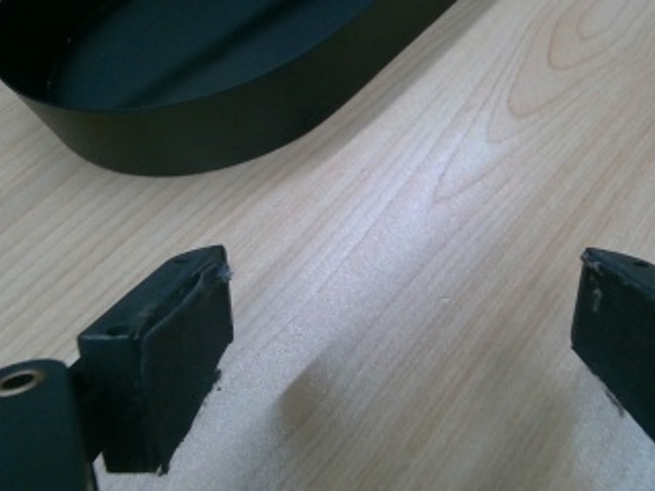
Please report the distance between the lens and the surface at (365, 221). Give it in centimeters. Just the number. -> 14.0
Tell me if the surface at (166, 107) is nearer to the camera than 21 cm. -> Yep
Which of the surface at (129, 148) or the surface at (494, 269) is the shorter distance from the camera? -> surface at (494, 269)
